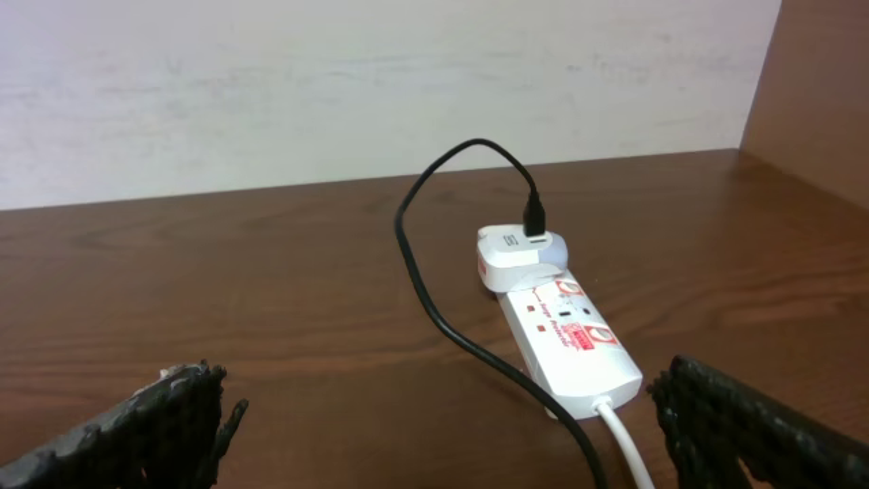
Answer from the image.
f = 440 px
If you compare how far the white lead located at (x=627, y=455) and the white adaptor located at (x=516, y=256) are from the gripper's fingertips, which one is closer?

The white lead.

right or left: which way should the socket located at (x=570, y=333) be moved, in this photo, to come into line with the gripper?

Left.

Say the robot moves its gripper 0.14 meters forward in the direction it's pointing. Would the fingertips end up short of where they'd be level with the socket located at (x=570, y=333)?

Yes.

